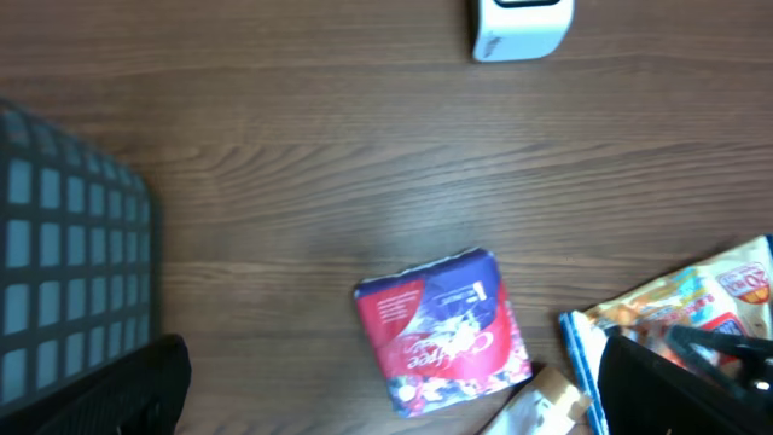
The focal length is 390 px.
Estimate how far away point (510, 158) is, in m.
0.424
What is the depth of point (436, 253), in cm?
41.4
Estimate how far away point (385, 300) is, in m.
0.353
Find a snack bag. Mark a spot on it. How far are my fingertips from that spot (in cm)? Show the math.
Where the fingertips would meet: at (384, 357), depth ≈ 9.5 cm
Snack bag: at (436, 312), depth ≈ 35.0 cm
Forward = object depth − fingertip depth = 35.0 − 9.5 = 25.5 cm
Right of the fingertips ≈ 4.4 cm
Down from the fingertips ≈ 5.0 cm
Total distance = √(forward² + right² + down²) = √(25.5² + 4.4² + 5.0²) = 26.4 cm
